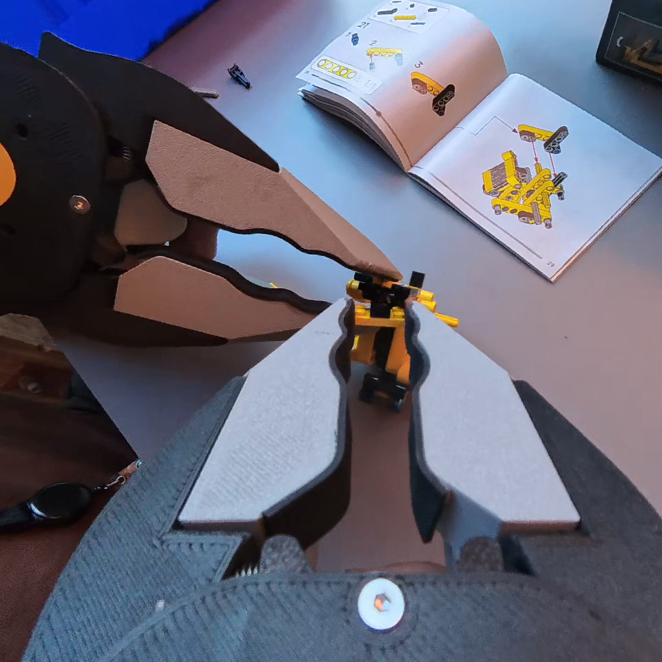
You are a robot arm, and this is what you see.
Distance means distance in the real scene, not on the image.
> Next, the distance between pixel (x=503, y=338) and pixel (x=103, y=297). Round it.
19 cm
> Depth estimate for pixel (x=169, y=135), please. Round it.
14 cm
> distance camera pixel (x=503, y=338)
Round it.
21 cm
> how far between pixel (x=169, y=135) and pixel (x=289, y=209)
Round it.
4 cm
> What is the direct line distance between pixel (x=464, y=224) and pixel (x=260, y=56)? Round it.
23 cm
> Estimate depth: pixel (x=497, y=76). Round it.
25 cm
